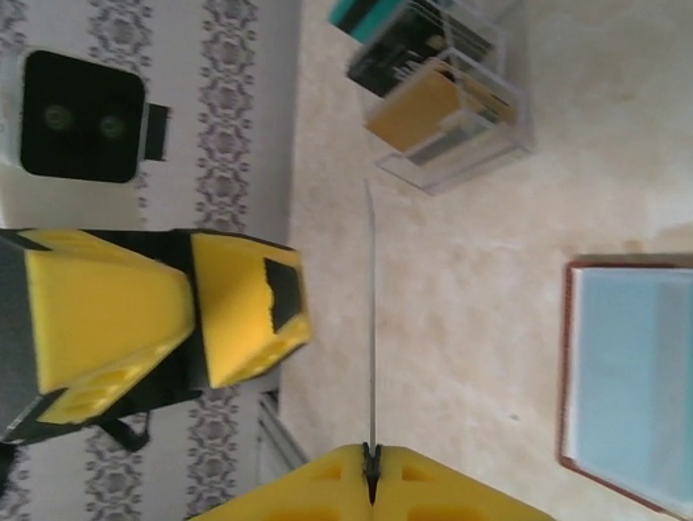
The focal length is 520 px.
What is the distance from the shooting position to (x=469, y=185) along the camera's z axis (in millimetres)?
336

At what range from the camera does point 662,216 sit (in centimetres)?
21.4

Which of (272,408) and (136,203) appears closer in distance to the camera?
(136,203)

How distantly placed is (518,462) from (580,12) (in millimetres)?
243

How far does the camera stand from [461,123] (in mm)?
302

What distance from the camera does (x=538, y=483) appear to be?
10.75 inches

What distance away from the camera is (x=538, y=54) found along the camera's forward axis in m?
0.283

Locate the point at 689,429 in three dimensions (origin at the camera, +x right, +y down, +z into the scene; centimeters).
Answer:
(13.2, 6.5, 18.9)

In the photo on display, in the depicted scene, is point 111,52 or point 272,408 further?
point 272,408

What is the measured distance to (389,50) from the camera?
316 mm

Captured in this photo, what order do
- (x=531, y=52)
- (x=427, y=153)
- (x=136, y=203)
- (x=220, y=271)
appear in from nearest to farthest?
(x=220, y=271) < (x=136, y=203) < (x=531, y=52) < (x=427, y=153)

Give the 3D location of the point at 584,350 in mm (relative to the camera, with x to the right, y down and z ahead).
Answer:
(111, 42, 236)

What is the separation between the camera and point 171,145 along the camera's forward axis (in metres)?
0.699

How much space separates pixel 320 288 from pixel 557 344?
1.110ft

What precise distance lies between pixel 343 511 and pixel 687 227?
201mm

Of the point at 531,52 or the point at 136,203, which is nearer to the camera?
the point at 136,203

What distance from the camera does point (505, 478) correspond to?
29.6cm

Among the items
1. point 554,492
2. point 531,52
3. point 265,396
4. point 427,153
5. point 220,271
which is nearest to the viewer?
point 220,271

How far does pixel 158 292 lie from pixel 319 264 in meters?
0.451

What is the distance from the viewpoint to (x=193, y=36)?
695 mm

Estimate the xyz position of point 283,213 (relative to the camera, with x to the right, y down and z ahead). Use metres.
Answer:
(-0.091, -0.069, 0.768)

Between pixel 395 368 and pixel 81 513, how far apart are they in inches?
21.46

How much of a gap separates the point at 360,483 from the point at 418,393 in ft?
1.056
